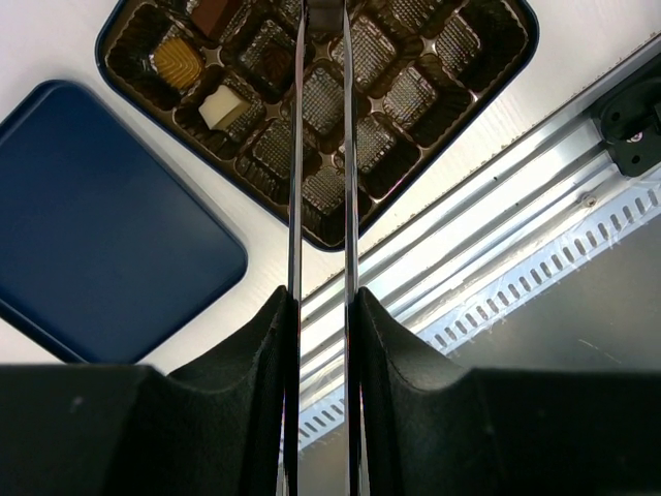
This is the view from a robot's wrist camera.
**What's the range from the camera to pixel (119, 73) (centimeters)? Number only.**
22.0

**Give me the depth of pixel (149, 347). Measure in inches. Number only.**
13.8

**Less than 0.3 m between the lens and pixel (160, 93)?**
Yep

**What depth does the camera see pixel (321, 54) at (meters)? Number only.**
0.238

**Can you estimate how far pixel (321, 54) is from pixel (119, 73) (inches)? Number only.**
4.5

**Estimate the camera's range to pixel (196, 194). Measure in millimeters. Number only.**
301

